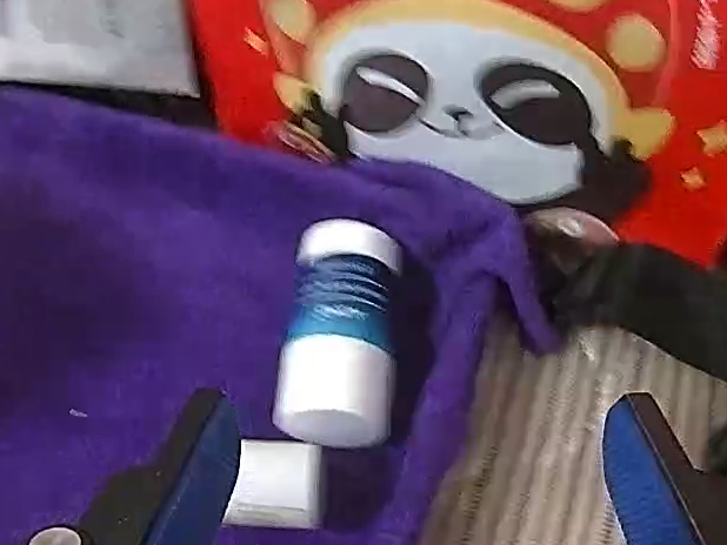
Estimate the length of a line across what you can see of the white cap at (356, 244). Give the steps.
Actual size ≈ 3.6 cm
Endpoints: (301, 238), (398, 249)
Size in pixels = sqrt((398 - 301)^2 + (249 - 238)^2) = 98 px
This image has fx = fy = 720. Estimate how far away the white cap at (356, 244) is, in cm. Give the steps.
Depth = focal length * actual size / size in pixels = 720 * 3.6 / 98 = 26.4 cm
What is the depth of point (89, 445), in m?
0.24
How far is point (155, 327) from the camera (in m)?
0.27
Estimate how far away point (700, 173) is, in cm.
24.4
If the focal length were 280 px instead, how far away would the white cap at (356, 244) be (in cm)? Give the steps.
Depth = focal length * actual size / size in pixels = 280 * 3.6 / 98 = 10.3 cm
